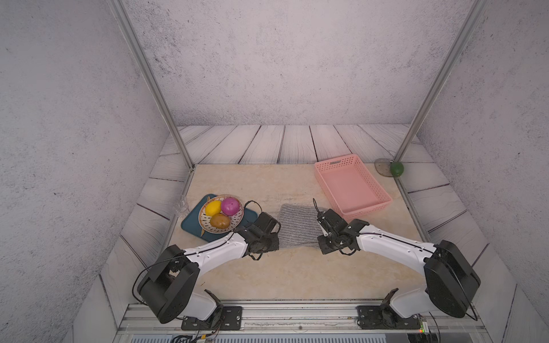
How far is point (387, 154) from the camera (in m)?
1.228
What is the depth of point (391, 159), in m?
1.240
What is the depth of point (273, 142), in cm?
115.7
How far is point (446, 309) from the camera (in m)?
0.450
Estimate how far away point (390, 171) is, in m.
1.188
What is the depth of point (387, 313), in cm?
64.9
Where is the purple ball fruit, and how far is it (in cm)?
(230, 205), 97.5 cm
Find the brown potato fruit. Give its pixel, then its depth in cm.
(220, 221), 94.0 cm
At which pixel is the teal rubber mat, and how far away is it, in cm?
(192, 223), 99.1 cm
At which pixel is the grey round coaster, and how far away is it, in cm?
(383, 166), 122.9 cm
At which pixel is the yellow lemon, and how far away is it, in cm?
(213, 207), 99.7 cm
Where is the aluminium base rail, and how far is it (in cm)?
(258, 318), 75.9 cm
